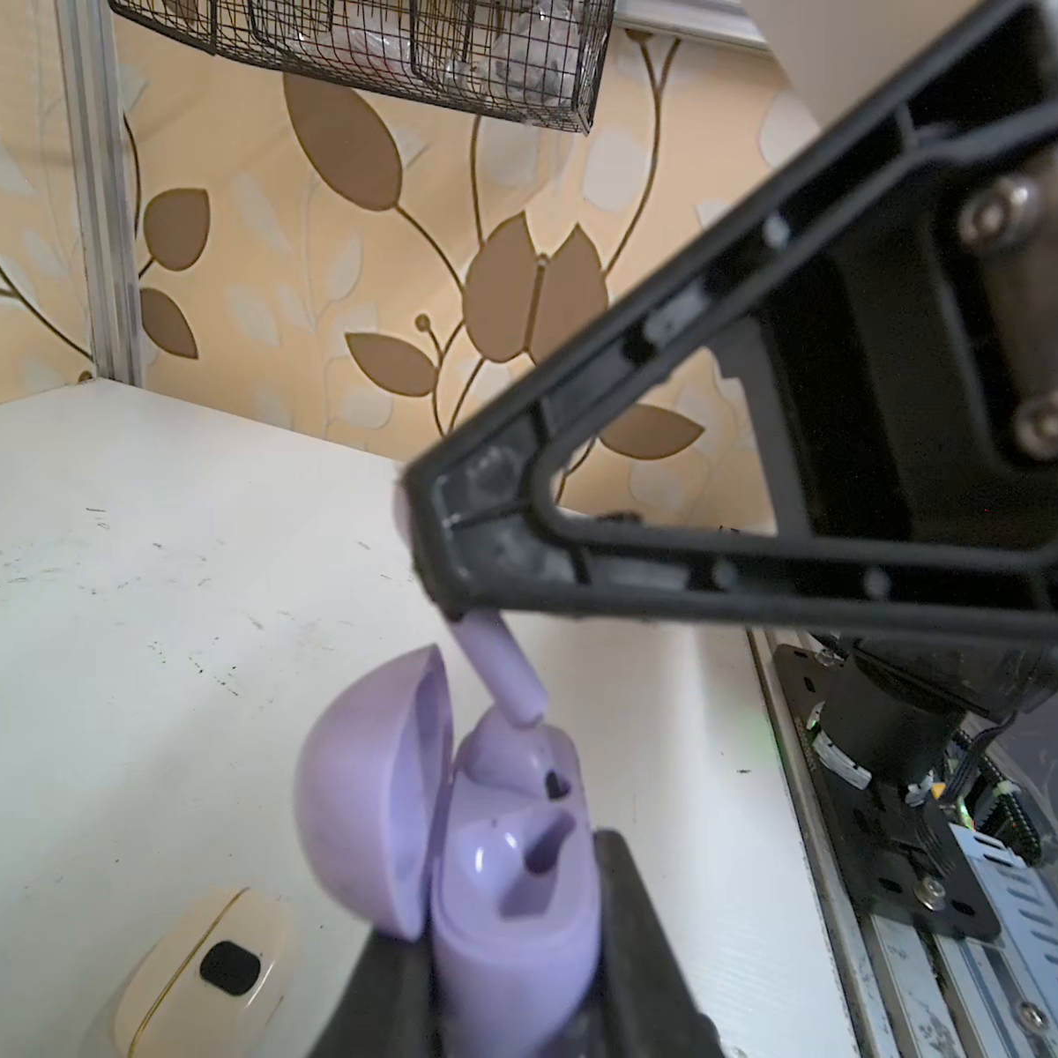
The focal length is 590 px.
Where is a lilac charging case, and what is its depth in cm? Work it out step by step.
Position in the image: (422, 831)
Edges: (373, 922), (578, 766)
Span in the image = sqrt((578 - 373)^2 + (922 - 766)^2) = 258 px
Real span ≈ 3.7 cm
Distance = focal length * real span / span in the image = 590 * 3.7 / 258 = 8.5 cm
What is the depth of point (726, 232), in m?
0.065
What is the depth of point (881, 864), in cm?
29.4
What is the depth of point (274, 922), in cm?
20.8
